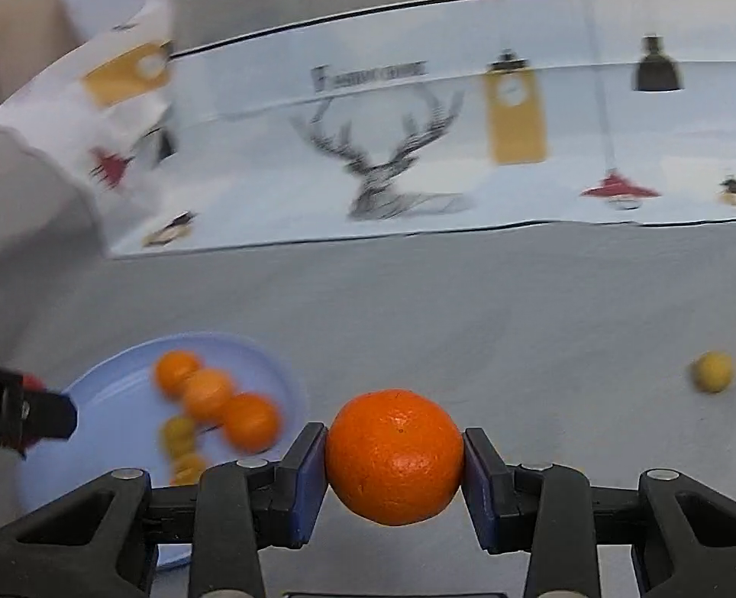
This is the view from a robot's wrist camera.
Can you tell me whether the plate at <112, 376> or the spot at <399, 204> is closer to the camera?
Options: the spot at <399, 204> | the plate at <112, 376>
the plate at <112, 376>
Determine whether the spot at <443, 78> is positioned at a distance of less than 60 inches from the camera.
Options: No | Yes
Yes
Does the spot at <289, 289> or the spot at <323, 131> sit farther from the camera?
Options: the spot at <323, 131> | the spot at <289, 289>
the spot at <323, 131>
What is the depth value of the spot at <735, 325>?
Options: 22 inches | 14 inches
14 inches
